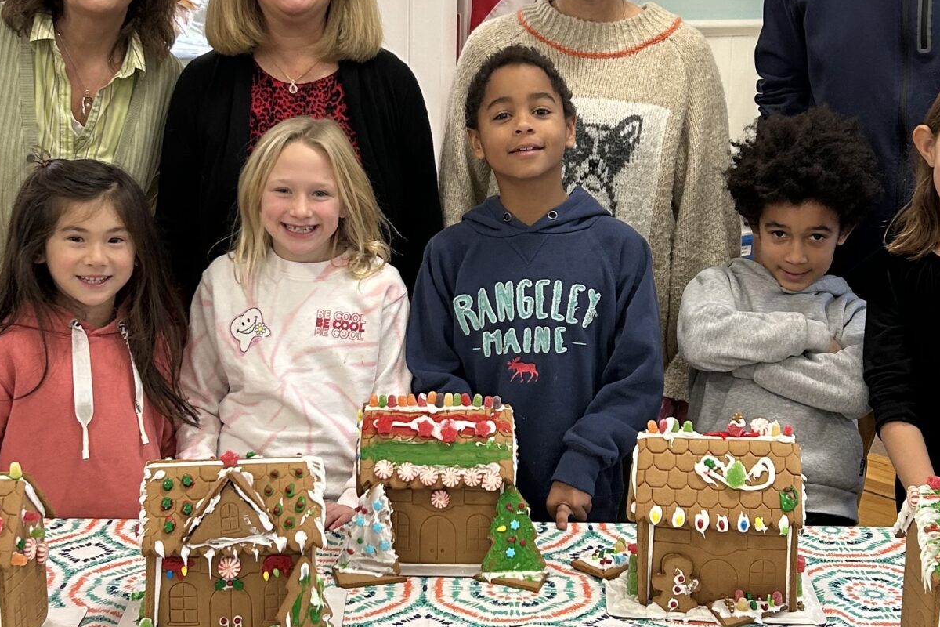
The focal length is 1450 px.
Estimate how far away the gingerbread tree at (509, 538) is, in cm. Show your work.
Endpoints: (516, 488), (494, 585)
Actual size ≈ 11.1 cm
Size in pixels = √((516 − 494)² + (585 − 488)²) = 99 px
Distance from the camera = focal length × actual size ÷ size in pixels = 1450 × 11.1 ÷ 99 = 162.6 cm
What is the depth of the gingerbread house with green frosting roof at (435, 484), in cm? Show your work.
Endpoints: (435, 392), (435, 574)
Actual size ≈ 20.2 cm
Size in pixels = 574 − 392 = 182 px
Distance from the camera = focal length × actual size ÷ size in pixels = 1450 × 20.2 ÷ 182 = 160.9 cm
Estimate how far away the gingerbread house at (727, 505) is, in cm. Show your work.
Endpoints: (687, 423), (687, 611)
Actual size ≈ 19.4 cm
Size in pixels = 611 − 423 = 188 px
Distance from the camera = focal length × actual size ÷ size in pixels = 1450 × 19.4 ÷ 188 = 149.6 cm
